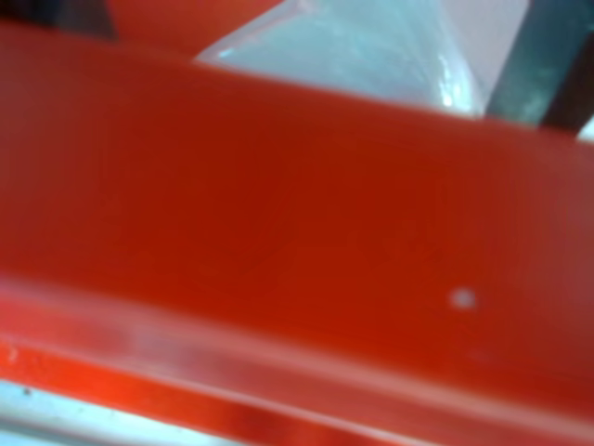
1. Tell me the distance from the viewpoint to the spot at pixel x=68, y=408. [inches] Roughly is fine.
The distance from the camera to the spot at pixel x=68, y=408 is 4 inches.
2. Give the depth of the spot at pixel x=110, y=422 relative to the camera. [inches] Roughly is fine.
The depth of the spot at pixel x=110, y=422 is 4 inches.
